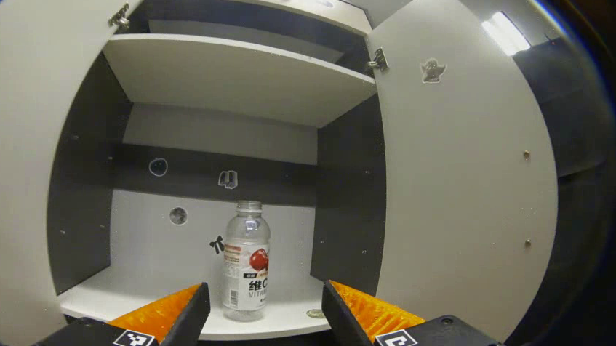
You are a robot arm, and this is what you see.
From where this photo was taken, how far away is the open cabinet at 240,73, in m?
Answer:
0.345 m
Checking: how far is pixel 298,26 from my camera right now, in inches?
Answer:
15.2 in
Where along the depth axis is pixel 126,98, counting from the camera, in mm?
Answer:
350 mm
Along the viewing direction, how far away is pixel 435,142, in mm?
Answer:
260 mm
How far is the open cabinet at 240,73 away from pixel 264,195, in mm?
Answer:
297 mm
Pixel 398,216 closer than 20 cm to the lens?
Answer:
Nope
